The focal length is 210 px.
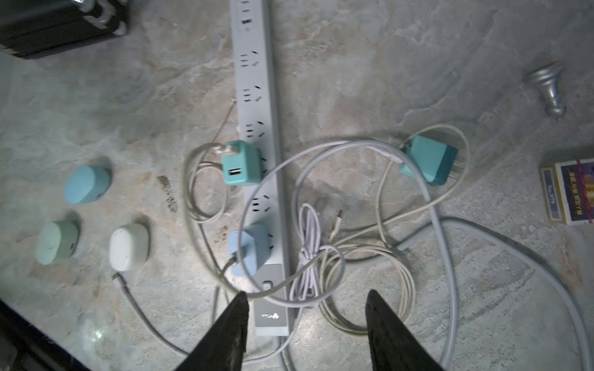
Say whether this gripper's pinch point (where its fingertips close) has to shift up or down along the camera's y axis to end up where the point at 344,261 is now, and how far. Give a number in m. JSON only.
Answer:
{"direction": "down", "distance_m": 0.033}

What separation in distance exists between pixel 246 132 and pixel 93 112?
0.918 ft

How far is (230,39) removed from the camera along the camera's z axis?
0.979ft

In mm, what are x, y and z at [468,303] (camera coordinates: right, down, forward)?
(187, 126, 234)

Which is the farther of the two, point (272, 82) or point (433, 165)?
point (272, 82)

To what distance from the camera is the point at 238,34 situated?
262 mm

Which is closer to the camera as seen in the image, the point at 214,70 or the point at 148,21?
the point at 214,70

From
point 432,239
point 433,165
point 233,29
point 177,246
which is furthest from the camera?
point 177,246

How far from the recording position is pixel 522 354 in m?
0.224

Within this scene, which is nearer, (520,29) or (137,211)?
(520,29)

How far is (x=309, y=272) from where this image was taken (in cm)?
24.1

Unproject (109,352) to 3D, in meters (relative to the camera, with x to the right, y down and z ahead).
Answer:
(-0.284, 0.231, 0.306)

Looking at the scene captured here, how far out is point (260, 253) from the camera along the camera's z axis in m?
0.215

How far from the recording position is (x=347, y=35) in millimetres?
271

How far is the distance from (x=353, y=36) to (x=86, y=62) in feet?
1.392

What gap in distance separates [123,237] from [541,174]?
50.9 cm

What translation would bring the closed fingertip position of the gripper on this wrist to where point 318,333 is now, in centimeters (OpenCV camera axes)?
(1.9, 12.3, 16.3)

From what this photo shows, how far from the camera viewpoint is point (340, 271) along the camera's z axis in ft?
0.771

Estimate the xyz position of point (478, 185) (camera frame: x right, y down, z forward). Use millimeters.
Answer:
(202, 2, 239)

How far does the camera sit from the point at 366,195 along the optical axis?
0.258 m

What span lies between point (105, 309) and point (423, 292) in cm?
44.2

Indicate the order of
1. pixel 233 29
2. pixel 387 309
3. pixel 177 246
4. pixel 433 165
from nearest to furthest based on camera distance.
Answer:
pixel 387 309
pixel 433 165
pixel 233 29
pixel 177 246

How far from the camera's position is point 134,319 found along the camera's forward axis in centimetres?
30.2

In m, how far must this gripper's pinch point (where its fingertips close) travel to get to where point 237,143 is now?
0.154

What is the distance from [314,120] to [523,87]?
240 mm

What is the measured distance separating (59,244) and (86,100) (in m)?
0.210

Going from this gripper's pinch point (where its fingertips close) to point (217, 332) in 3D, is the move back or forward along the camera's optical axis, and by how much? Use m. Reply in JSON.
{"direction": "back", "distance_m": 0.024}
